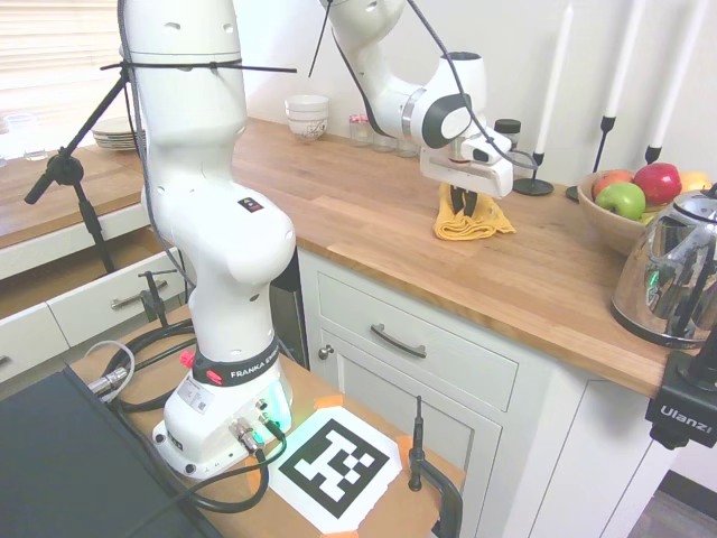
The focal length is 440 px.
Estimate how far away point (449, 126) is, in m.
0.715
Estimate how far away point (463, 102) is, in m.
0.710
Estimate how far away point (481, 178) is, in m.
0.837
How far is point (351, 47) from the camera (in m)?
0.627
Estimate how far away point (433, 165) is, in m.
0.904
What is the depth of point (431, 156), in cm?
89.6
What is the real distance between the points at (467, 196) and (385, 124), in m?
0.240
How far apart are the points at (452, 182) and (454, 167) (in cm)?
3.4
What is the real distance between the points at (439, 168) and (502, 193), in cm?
14.3
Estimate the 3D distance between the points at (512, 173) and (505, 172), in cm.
2.5
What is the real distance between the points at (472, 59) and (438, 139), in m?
0.138
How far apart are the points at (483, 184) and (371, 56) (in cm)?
31.4
